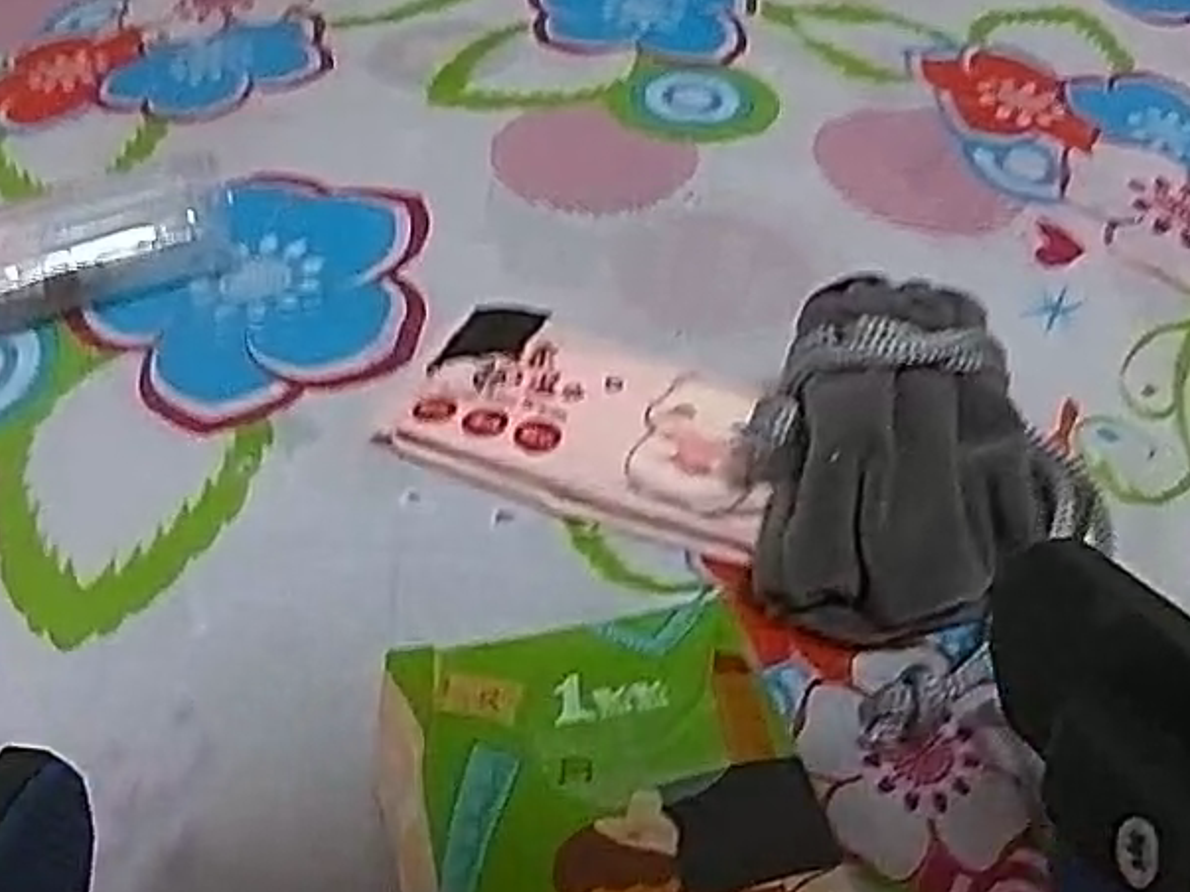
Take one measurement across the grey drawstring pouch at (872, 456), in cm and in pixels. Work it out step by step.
True size ≈ 5.4 cm
Edges: (797, 332), (966, 612)
Apparent size = √((966 - 797)² + (612 - 332)²) = 327 px
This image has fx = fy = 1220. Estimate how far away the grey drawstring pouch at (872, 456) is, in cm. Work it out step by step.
Distance = focal length × true size / apparent size = 1220 × 5.4 / 327 = 20.1 cm
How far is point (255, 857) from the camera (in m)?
0.170
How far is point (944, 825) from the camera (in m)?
0.174
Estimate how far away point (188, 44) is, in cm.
37.2
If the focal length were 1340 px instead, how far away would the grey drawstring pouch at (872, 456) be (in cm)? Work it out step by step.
Distance = focal length × true size / apparent size = 1340 × 5.4 / 327 = 22.1 cm
